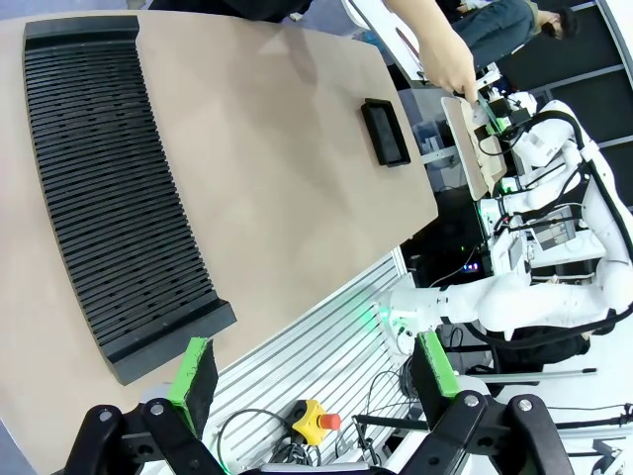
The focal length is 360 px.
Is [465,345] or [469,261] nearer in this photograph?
[469,261]

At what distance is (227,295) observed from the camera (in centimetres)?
52.2

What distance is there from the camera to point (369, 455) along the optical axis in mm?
886

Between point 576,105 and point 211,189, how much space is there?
15.752ft

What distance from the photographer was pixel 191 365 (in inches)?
4.69

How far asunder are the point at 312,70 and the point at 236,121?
28.9 centimetres

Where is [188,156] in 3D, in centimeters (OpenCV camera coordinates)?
(-19.3, -13.0, 50.9)

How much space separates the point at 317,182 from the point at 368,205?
6.59 inches

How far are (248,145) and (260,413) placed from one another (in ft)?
1.75

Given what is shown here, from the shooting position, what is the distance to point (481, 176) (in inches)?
80.57

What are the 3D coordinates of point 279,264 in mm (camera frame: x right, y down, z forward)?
(-62, 37, 605)

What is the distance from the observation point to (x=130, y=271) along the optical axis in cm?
39.9

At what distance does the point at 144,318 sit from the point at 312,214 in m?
0.38

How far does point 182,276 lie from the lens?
1.478 ft

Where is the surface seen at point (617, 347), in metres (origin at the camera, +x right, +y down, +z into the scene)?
(2.922, 1.014, 2.473)

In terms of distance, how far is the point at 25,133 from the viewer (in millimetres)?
323

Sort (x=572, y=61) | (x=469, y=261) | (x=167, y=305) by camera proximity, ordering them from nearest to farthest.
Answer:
1. (x=167, y=305)
2. (x=469, y=261)
3. (x=572, y=61)

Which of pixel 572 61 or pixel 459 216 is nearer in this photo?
pixel 459 216

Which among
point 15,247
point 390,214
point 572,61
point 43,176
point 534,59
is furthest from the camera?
point 534,59

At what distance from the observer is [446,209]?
2.09 m

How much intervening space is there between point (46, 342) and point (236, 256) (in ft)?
1.01

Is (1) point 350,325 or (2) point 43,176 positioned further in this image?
(1) point 350,325

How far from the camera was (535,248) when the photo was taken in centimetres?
289.9
